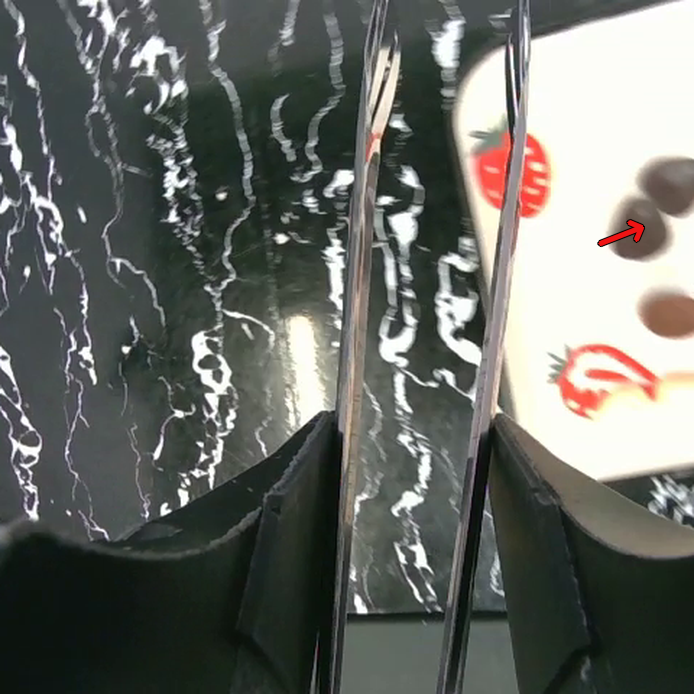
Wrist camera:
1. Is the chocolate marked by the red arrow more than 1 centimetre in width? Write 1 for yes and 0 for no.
1
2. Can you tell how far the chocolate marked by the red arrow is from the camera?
32.9 centimetres.
